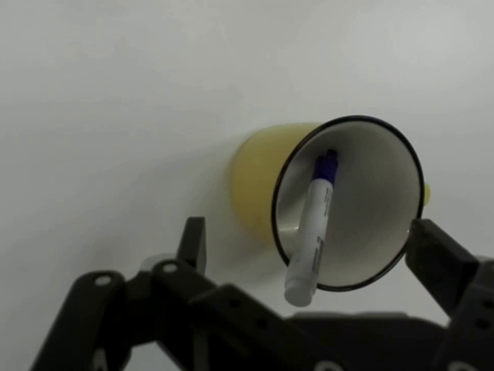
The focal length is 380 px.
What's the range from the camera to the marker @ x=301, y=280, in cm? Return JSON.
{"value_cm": 17.3}

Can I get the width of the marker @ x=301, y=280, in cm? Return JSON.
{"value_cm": 1.4}

